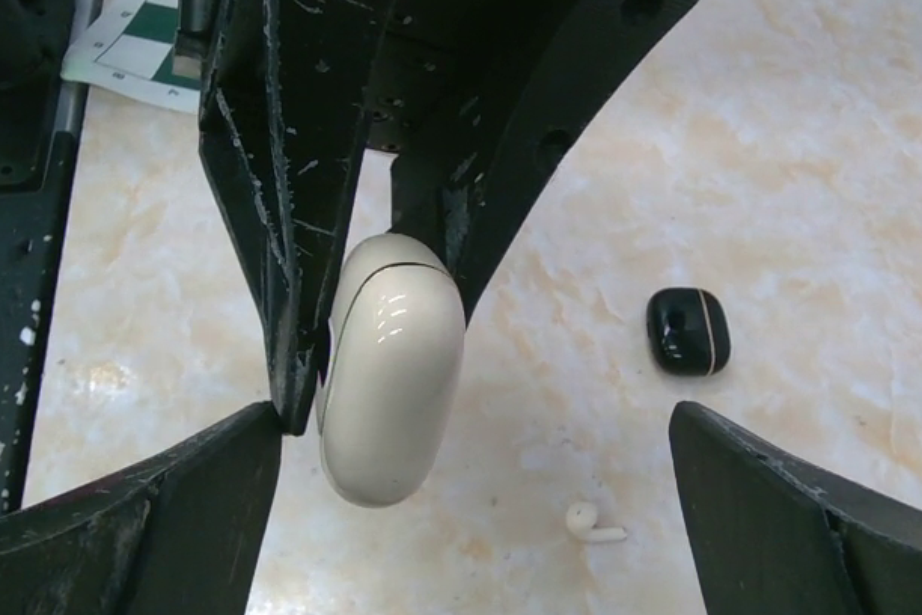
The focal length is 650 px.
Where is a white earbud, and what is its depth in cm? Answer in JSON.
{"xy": [580, 517], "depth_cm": 31.6}
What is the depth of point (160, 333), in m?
0.351
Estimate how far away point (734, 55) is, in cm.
51.1
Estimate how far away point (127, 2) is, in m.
0.466
